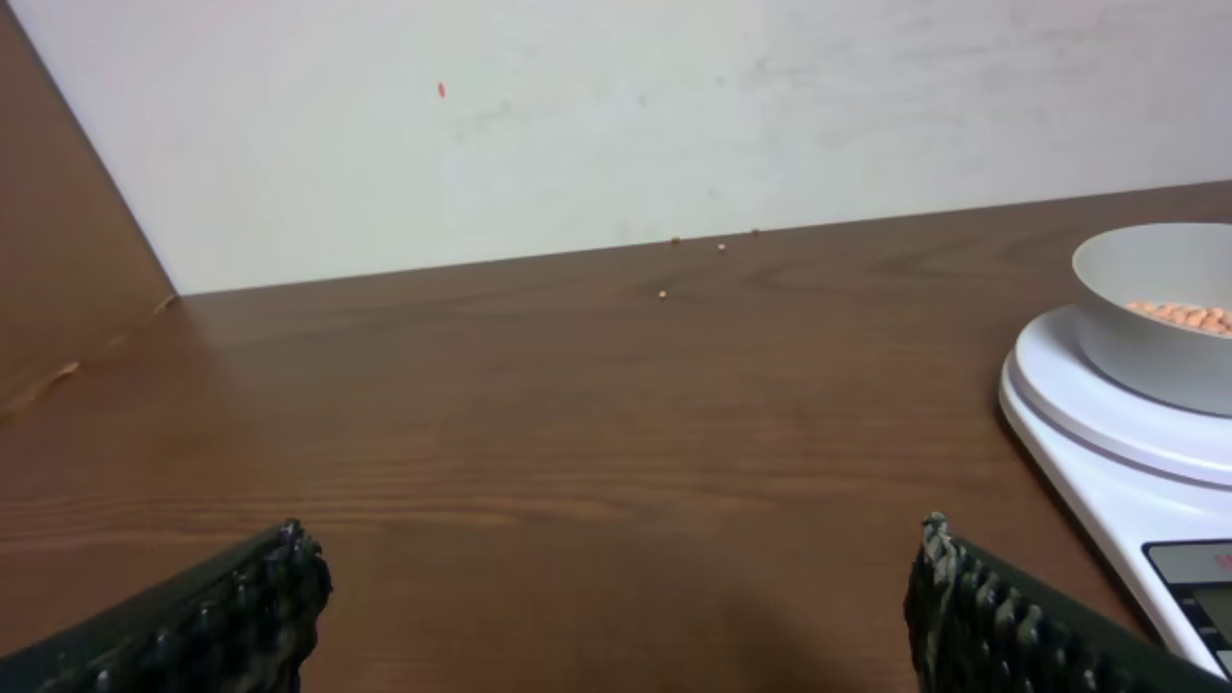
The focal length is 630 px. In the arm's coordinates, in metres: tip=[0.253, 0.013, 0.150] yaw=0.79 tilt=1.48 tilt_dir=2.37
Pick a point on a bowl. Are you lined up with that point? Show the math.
Bowl: at (1161, 262)
Spot straight below the gripper: below the picture
Offset right in the picture ~ 0.275 m
Offset up in the picture ~ 0.238 m
Picture right, in the arm's axes = (cos(yaw), sin(yaw)) = (cos(0.79), sin(0.79)) = (0.704, 0.710)
Picture up, in the arm's axes = (-sin(yaw), cos(yaw)) = (-0.710, 0.704)
Move = offset right * picture right + offset up * picture up = 0.275 * (0.704, 0.710) + 0.238 * (-0.710, 0.704) = (0.025, 0.363) m
Goal = tip + move = (0.253, 0.013) + (0.025, 0.363) = (0.278, 0.376) m
Length of the move = sqrt(0.025**2 + 0.363**2) = 0.364 m
Lined up (within 0.02 m)? 0.364 >= 0.02, so no
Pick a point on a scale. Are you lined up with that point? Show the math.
Scale: at (1130, 453)
Spot straight below the gripper: below the picture
Offset right in the picture ~ 0.201 m
Offset up in the picture ~ 0.137 m
Picture right, in the arm's axes = (cos(yaw), sin(yaw)) = (cos(0.79), sin(0.79)) = (0.704, 0.710)
Picture up, in the arm's axes = (-sin(yaw), cos(yaw)) = (-0.710, 0.704)
Move = offset right * picture right + offset up * picture up = 0.201 * (0.704, 0.710) + 0.137 * (-0.710, 0.704) = (0.044, 0.239) m
Goal = tip + move = (0.253, 0.013) + (0.044, 0.239) = (0.297, 0.252) m
Length of the move = sqrt(0.044**2 + 0.239**2) = 0.243 m
Lined up (within 0.02 m)? 0.243 >= 0.02, so no
